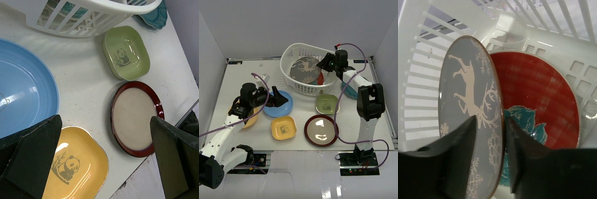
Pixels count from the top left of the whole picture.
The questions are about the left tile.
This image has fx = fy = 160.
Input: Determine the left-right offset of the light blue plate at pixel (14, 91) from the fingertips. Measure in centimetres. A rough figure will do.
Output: left by 16 centimetres
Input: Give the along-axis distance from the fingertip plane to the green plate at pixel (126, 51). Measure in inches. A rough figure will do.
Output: about 13 inches
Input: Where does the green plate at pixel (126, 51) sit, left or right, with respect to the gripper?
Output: right
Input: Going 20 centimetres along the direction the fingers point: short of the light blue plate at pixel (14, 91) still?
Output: no
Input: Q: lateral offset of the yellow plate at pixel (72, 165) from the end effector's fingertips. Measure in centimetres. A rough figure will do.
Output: left by 7 centimetres
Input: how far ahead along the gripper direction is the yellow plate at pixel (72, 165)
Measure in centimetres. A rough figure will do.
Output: about 2 centimetres
